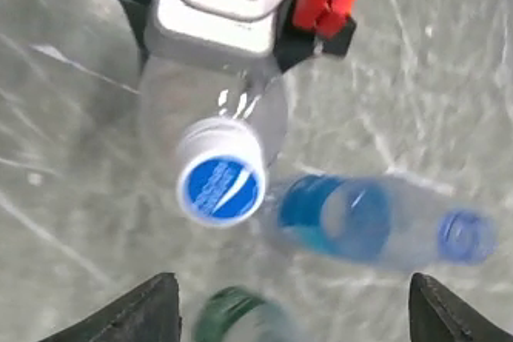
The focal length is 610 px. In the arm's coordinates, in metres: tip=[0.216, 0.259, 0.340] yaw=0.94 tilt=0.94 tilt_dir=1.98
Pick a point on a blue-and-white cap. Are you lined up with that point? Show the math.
Blue-and-white cap: at (221, 187)
Going straight down, the gripper lands at: (39, 198)
Offset right in the image ≈ 0.009 m
Offset up in the image ≈ 0.021 m
Image right, in the arm's axes = (cos(yaw), sin(yaw)) = (cos(0.94), sin(0.94)) = (0.590, 0.808)
Image up, in the arm's axes = (-sin(yaw), cos(yaw)) = (-0.808, 0.590)
Move = offset right × image right + offset up × image up = 0.009 × (0.590, 0.808) + 0.021 × (-0.808, 0.590) = (-0.012, 0.020) m
Goal = tip + move = (0.216, 0.259) + (-0.012, 0.020) = (0.204, 0.279) m
Distance to move = √((-0.012)² + 0.020²) = 0.023 m
Lined up (within 0.02 m)? 0.023 ≥ 0.02, so no
